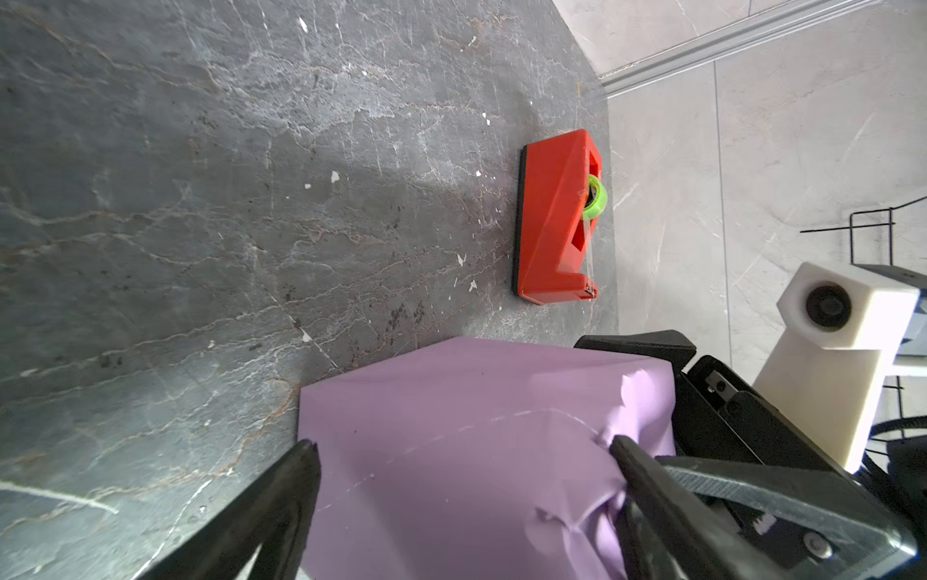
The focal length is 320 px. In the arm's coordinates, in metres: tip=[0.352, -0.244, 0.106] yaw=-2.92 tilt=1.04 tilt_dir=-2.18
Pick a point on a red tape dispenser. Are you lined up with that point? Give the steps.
Red tape dispenser: at (552, 221)
Going straight down, the gripper lands at: (459, 462)
Offset right in the image ≈ 0.202 m
Offset up in the image ≈ 0.130 m
Image right, in the arm's axes = (cos(yaw), sin(yaw)) = (cos(-2.92), sin(-2.92)) = (-0.976, -0.220)
Image up, in the arm's axes = (-sin(yaw), cos(yaw)) = (0.220, -0.976)
Move = offset right × image right + offset up × image up = 0.202 × (-0.976, -0.220) + 0.130 × (0.220, -0.976) = (-0.169, -0.171) m
New position = tip + move = (0.352, -0.244) + (-0.169, -0.171) = (0.183, -0.415) m
Distance to move = √((-0.169)² + (-0.171)²) = 0.240 m
Lined up (within 0.02 m)? 0.240 ≥ 0.02, so no
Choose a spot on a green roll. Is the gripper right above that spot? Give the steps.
Green roll: at (595, 197)
Going straight down, the gripper lands at: (459, 462)
Offset right in the image ≈ 0.226 m
Offset up in the image ≈ 0.150 m
Image right, in the arm's axes = (cos(yaw), sin(yaw)) = (cos(-2.92), sin(-2.92)) = (-0.976, -0.220)
Image up, in the arm's axes = (-sin(yaw), cos(yaw)) = (0.220, -0.976)
Move = offset right × image right + offset up × image up = 0.226 × (-0.976, -0.220) + 0.150 × (0.220, -0.976) = (-0.188, -0.196) m
New position = tip + move = (0.352, -0.244) + (-0.188, -0.196) = (0.164, -0.440) m
Distance to move = √((-0.188)² + (-0.196)²) = 0.272 m
Lined up (within 0.02 m)? 0.272 ≥ 0.02, so no
